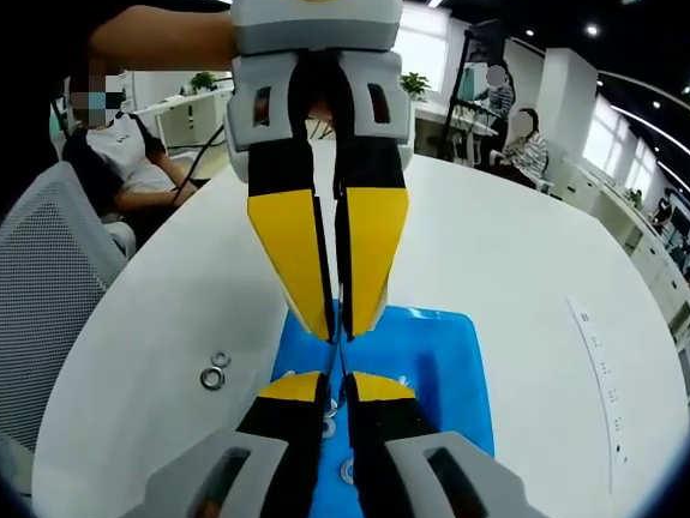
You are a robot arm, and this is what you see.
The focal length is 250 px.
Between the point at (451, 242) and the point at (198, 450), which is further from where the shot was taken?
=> the point at (451, 242)
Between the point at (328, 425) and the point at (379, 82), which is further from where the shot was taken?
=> the point at (328, 425)
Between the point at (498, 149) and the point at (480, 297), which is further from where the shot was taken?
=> the point at (498, 149)
